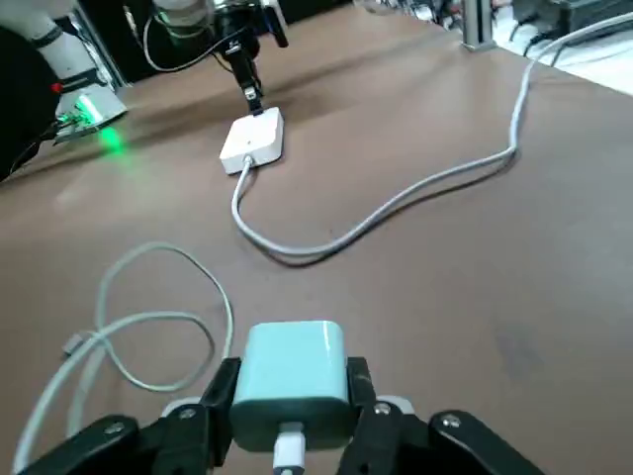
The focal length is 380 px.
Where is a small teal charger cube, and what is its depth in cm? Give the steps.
Location: (293, 376)
Edge pixels: (236, 388), (347, 383)
Size in pixels = √((347 - 236)² + (388 - 383)²) = 111 px
Real size ≈ 3.8 cm
Distance = focal length · real size / size in pixels = 380 · 3.8 / 111 = 13.0 cm
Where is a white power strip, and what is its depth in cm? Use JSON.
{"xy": [255, 136], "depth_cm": 59.2}
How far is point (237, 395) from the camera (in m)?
0.128
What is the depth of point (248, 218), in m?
0.456
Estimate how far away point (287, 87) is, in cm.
88.8
